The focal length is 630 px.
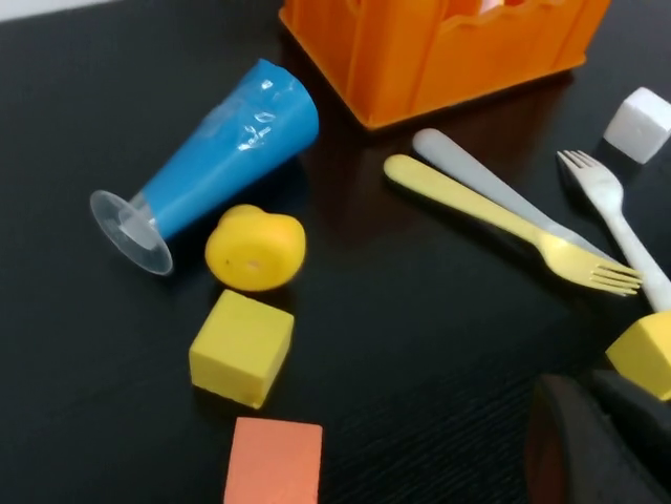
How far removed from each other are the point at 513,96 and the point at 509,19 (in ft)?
0.243

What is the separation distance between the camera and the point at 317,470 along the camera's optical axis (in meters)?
0.250

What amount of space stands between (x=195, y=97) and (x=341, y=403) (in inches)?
8.87

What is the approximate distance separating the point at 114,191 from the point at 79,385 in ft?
0.385

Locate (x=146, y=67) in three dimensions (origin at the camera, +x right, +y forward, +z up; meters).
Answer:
(-0.123, 0.422, 0.128)

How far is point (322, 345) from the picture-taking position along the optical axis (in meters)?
0.318

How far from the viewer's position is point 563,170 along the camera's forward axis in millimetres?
417

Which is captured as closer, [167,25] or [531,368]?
[531,368]

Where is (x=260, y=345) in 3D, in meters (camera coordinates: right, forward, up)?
(-0.031, 0.274, -0.037)

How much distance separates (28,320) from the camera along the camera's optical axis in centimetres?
30.7

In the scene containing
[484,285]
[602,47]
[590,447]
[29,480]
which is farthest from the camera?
[602,47]

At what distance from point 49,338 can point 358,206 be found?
180mm

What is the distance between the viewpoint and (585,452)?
84 millimetres

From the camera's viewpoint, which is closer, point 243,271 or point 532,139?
point 243,271

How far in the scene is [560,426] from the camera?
3.61 inches

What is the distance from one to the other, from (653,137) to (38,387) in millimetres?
387

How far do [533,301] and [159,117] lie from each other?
0.250 meters

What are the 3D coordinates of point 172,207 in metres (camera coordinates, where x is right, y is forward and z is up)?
(-0.077, 0.307, 0.026)

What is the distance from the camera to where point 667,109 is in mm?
414

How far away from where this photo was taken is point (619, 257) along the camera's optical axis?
377mm

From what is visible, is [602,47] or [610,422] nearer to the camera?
[610,422]

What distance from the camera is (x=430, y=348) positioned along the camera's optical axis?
1.067 feet

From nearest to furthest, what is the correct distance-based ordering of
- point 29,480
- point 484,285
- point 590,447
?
point 590,447 < point 29,480 < point 484,285
